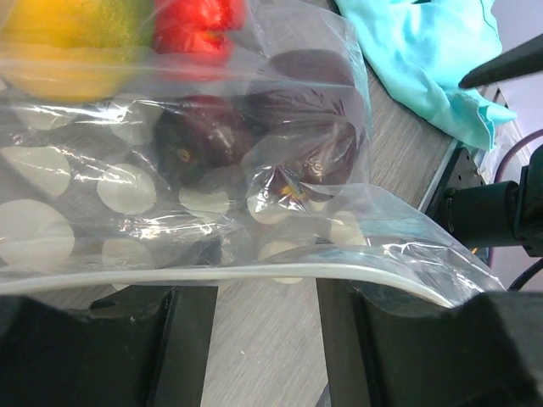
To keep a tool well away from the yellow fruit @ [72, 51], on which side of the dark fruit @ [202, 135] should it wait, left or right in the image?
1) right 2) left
1
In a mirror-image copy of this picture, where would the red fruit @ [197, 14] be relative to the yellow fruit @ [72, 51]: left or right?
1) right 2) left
2
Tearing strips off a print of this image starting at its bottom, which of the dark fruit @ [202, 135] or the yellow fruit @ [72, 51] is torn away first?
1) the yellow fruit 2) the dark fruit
2
